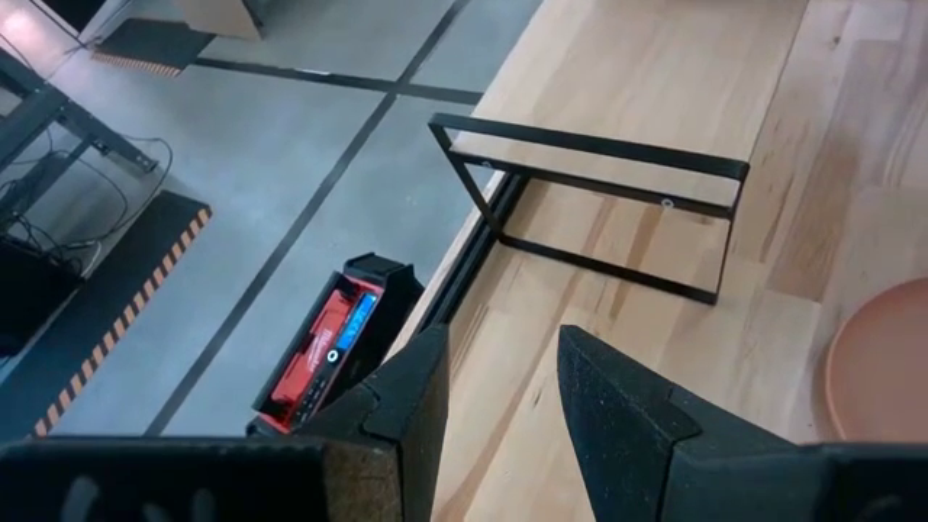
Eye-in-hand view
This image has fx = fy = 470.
- fingertips → the terracotta plate located at [882, 363]: 34.8 cm
